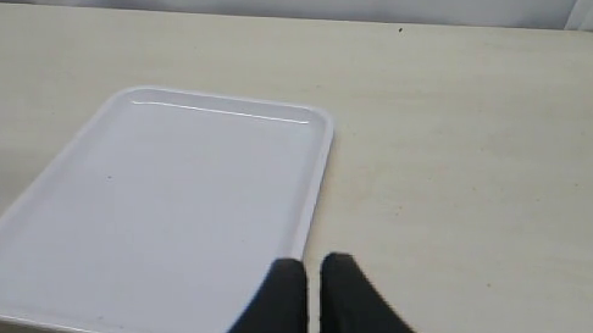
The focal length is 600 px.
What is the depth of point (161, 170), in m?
0.452
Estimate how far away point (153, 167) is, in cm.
45.5
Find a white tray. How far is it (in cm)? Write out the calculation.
Pixel: (142, 242)
Edges: (24, 191), (304, 240)
Span in pixels = √((304 − 24)² + (240 − 191)²) = 284 px
True span ≈ 19.6 cm
Depth = focal length × true span ÷ span in pixels = 600 × 19.6 ÷ 284 = 41.4 cm
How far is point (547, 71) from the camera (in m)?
0.601
